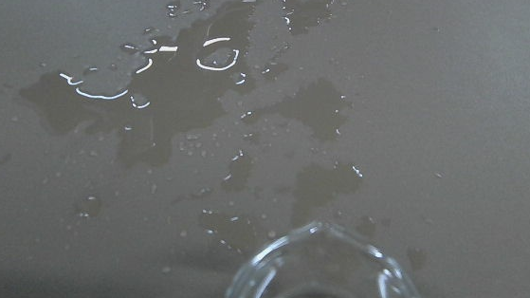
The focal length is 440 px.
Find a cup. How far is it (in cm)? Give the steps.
Pixel: (319, 277)
Edge pixels: (235, 276), (406, 276)
Apparent size = 406 - 235 = 171 px
Actual size ≈ 6.7 cm
Depth = focal length * actual size / apparent size = 440 * 6.7 / 171 = 17.2 cm
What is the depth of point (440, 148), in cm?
21.8
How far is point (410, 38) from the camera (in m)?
0.277
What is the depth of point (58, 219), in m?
0.188
